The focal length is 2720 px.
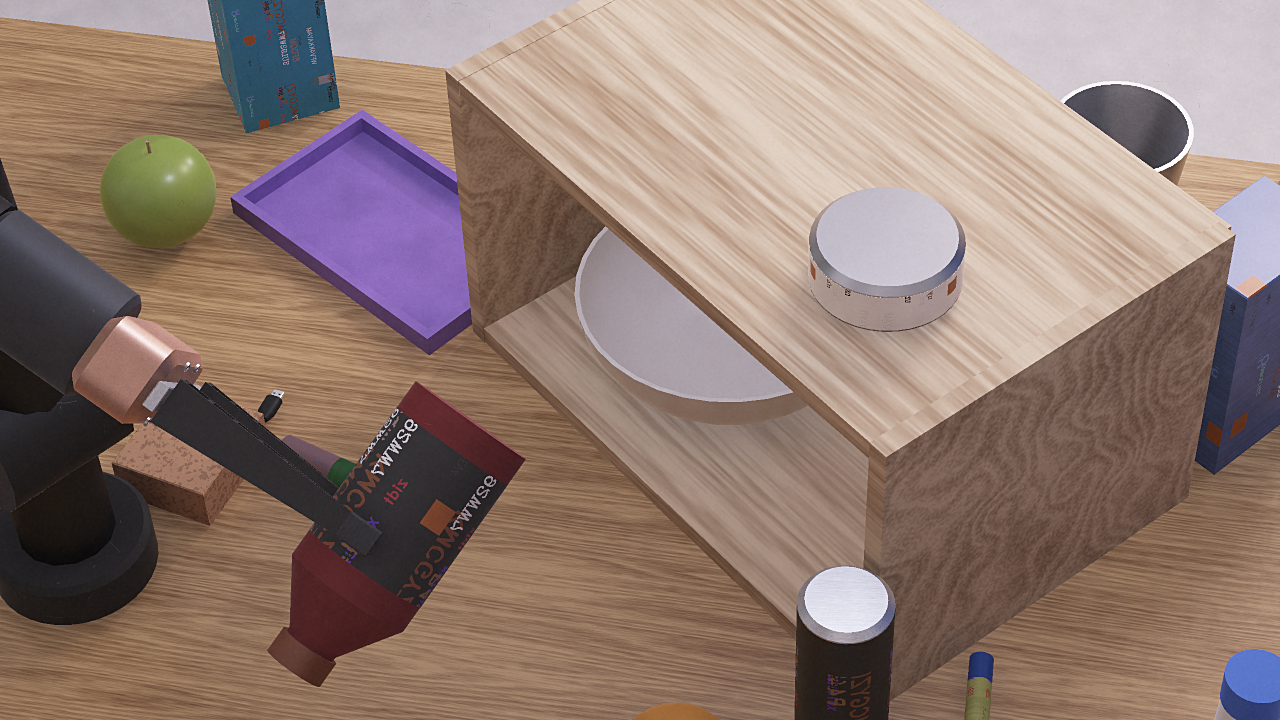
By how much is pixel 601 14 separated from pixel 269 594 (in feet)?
1.335

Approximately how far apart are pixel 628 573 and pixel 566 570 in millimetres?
38

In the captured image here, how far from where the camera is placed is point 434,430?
123.9 centimetres

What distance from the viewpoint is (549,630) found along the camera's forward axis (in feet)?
5.326

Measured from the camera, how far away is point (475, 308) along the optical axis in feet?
5.813

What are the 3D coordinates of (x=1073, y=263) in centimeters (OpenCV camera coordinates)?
(24.0, -5.3, 150.3)

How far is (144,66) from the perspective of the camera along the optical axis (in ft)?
6.523

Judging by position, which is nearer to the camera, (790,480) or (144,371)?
(144,371)

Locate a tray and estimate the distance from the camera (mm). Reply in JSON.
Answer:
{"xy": [371, 226], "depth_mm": 1861}

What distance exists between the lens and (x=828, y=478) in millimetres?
1681

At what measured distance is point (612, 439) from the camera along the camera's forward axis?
1709 millimetres

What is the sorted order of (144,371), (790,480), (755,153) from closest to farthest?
(144,371)
(755,153)
(790,480)

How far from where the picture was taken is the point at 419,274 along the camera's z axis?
1.828m

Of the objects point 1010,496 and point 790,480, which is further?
point 790,480

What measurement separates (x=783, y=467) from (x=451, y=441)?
0.485 m

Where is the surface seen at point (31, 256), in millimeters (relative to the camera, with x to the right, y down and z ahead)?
(-278, -47, 1241)

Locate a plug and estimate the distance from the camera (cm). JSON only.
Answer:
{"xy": [271, 404], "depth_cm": 174.5}

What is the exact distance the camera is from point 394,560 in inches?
48.70

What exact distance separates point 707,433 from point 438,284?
0.758ft
